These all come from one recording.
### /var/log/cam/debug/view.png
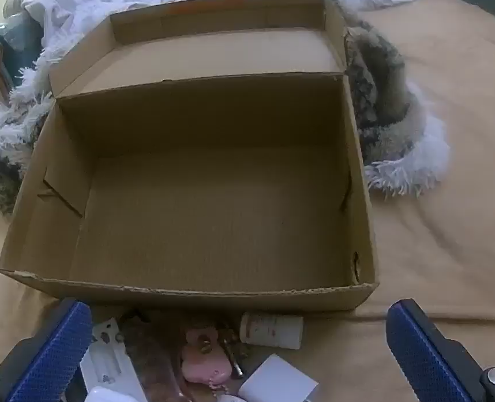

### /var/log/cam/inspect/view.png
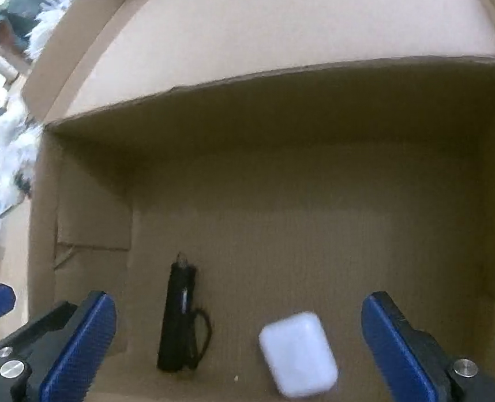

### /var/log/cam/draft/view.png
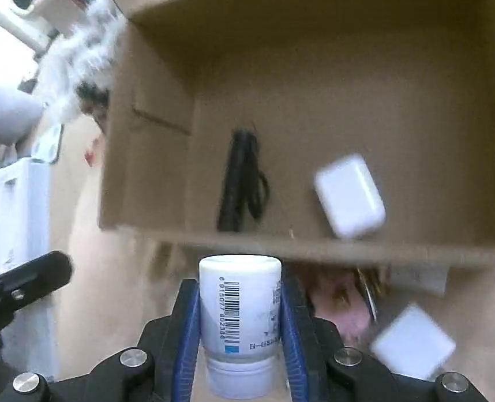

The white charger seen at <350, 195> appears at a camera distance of twenty-four centimetres.
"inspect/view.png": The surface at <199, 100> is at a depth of seventeen centimetres.
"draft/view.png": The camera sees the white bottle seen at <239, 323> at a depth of ten centimetres.
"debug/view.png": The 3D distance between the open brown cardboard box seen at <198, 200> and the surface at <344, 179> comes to fourteen centimetres.
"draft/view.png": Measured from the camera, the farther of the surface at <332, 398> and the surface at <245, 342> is the surface at <245, 342>.
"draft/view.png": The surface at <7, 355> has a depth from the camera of fifteen centimetres.
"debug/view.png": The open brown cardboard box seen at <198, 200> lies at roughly thirty-five centimetres from the camera.
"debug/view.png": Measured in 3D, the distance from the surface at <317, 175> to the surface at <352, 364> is eighteen centimetres.
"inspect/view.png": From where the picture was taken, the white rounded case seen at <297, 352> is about twenty centimetres away.
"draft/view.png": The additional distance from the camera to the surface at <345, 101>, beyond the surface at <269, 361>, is sixteen centimetres.
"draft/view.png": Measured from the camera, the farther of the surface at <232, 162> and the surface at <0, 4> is the surface at <0, 4>.
